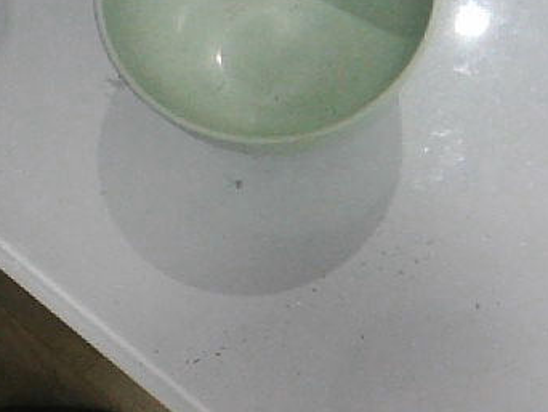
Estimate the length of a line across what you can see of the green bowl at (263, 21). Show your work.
Real size: about 12.7 cm
Opposite edges: (100, 22), (428, 22)
Size in the image = 428 - 100 = 328 px
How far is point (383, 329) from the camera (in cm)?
33.8
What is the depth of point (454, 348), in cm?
33.6
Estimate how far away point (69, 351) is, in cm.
110.4
